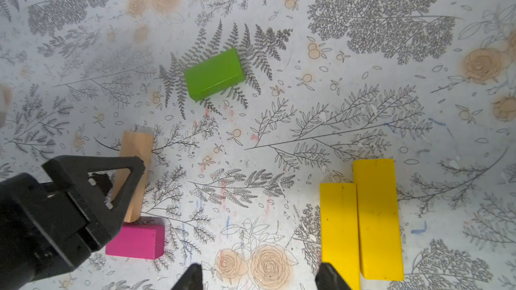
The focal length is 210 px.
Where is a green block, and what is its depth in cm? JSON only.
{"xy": [217, 73], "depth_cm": 22.0}
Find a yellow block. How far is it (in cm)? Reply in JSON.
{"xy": [374, 171], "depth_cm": 17.9}
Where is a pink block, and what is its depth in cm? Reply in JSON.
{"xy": [139, 240], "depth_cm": 21.7}
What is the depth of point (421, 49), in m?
0.195
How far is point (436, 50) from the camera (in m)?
0.193
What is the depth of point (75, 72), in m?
0.279
